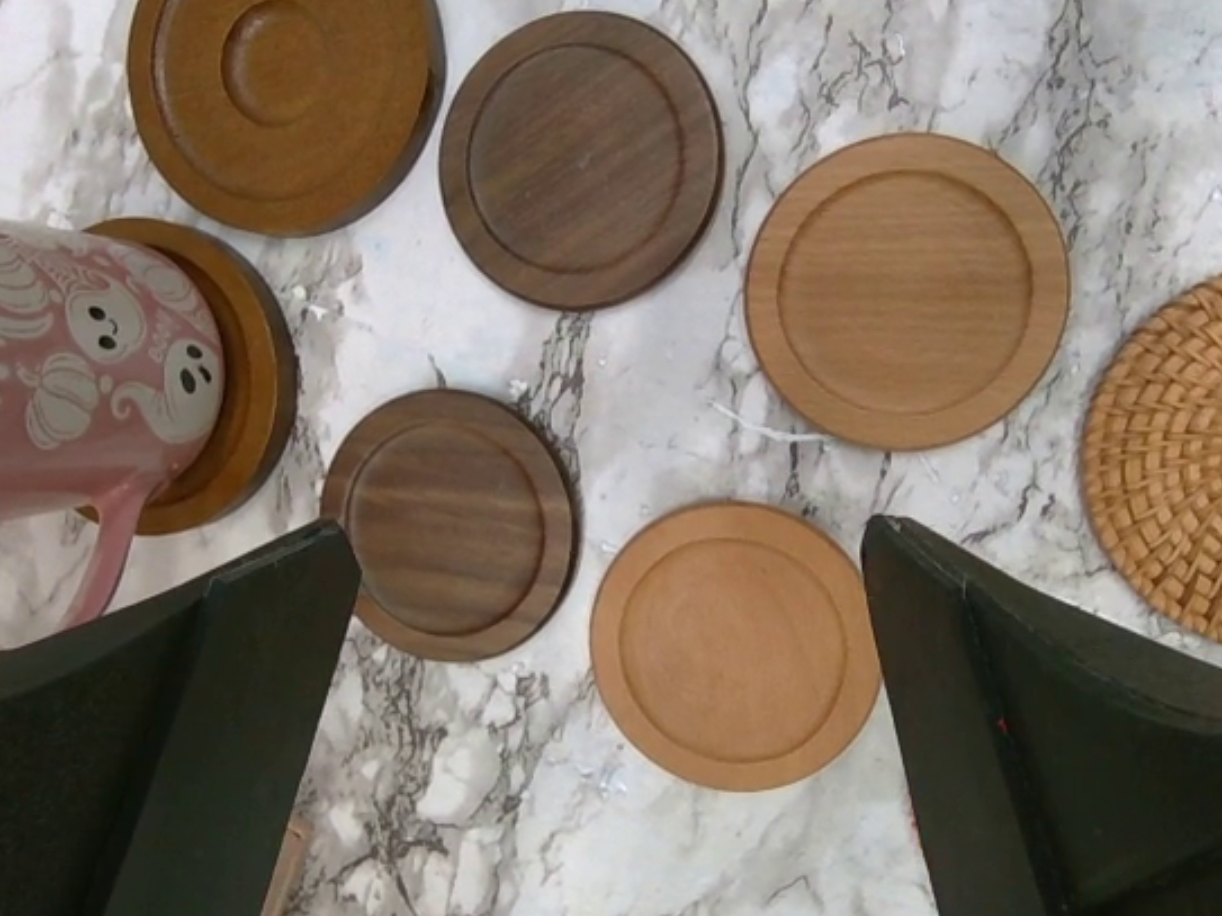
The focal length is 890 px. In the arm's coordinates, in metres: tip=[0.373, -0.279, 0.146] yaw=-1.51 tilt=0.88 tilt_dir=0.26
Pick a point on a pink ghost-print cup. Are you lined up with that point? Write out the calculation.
Pink ghost-print cup: at (57, 358)
Going straight down, the gripper lands at: (718, 478)
Gap right in the picture ≈ -0.158 m
Gap up in the picture ≈ 0.036 m
Picture right, in the arm's axes = (cos(yaw), sin(yaw)) = (cos(-1.51), sin(-1.51)) = (0.061, -0.998)
Picture up, in the arm's axes = (-sin(yaw), cos(yaw)) = (0.998, 0.061)
Move = gap right * picture right + gap up * picture up = -0.158 * (0.061, -0.998) + 0.036 * (0.998, 0.061) = (0.026, 0.160) m
Goal = tip + move = (0.373, -0.279) + (0.026, 0.160) = (0.399, -0.119) m
Distance to move = sqrt(0.026^2 + 0.160^2) = 0.162 m
Lined up (within 0.02 m)? 0.162 >= 0.02, so no
